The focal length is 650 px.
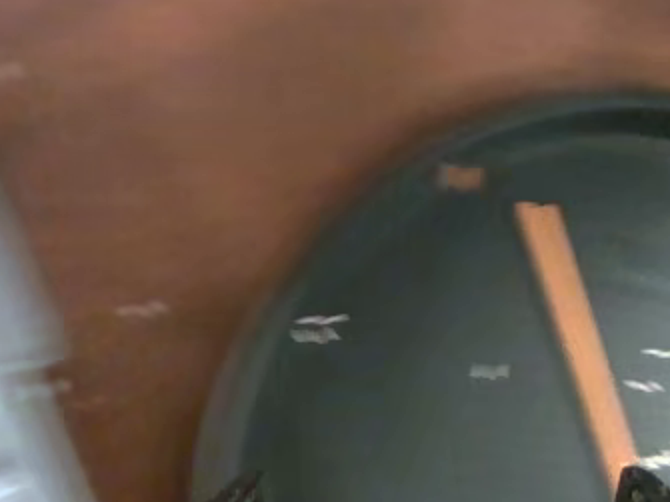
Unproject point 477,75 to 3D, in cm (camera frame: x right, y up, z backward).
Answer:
(6.7, 8.3, -30.0)

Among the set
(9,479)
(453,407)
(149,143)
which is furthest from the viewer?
(149,143)

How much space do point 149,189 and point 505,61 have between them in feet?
0.564

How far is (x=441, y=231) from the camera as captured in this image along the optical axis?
0.945ft

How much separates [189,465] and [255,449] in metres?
0.030

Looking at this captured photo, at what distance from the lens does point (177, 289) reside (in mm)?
297

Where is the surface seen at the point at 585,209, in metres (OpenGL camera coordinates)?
(0.114, 0.020, -0.284)

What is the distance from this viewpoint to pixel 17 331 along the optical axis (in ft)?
0.882

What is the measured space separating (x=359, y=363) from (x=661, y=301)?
14.0cm

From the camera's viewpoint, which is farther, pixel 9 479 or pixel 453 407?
pixel 453 407

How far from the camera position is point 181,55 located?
0.311 metres

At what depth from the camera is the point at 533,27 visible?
301 mm

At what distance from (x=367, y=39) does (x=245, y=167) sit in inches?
3.22

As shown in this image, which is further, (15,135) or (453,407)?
(15,135)

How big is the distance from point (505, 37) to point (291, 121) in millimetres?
108

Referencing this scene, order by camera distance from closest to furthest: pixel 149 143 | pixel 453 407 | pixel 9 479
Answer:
pixel 9 479, pixel 453 407, pixel 149 143

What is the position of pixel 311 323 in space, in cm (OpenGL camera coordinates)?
(-0.9, -3.1, -28.6)

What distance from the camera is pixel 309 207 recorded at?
11.73 inches

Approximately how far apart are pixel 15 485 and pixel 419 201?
0.183 metres

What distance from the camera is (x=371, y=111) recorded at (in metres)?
0.302

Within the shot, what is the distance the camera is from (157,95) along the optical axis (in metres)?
0.309

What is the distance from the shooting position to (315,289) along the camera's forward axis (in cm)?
28.4

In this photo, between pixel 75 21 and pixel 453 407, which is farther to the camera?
pixel 75 21
